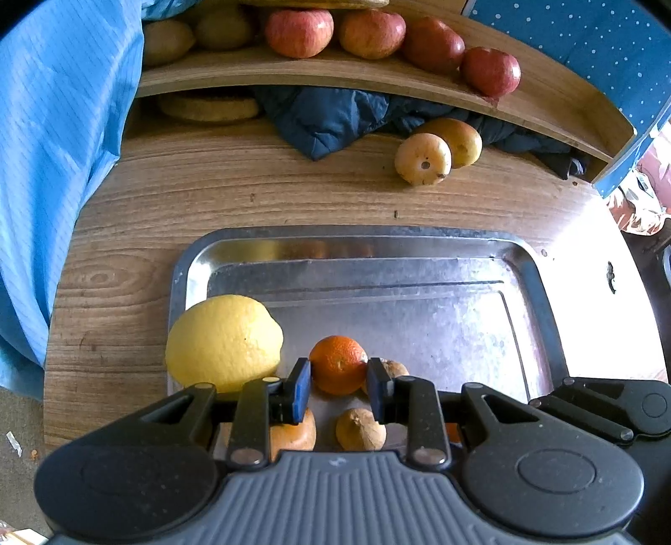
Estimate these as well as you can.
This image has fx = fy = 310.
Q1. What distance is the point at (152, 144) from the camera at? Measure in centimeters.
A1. 24.5 centimeters

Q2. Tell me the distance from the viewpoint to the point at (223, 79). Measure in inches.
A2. 8.3 inches

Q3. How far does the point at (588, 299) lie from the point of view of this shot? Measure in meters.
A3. 0.254 meters

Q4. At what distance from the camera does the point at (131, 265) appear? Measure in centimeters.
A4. 19.2 centimeters

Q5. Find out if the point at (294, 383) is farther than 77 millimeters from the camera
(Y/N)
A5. Y

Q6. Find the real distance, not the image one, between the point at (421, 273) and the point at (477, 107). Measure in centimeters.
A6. 20.0 centimeters

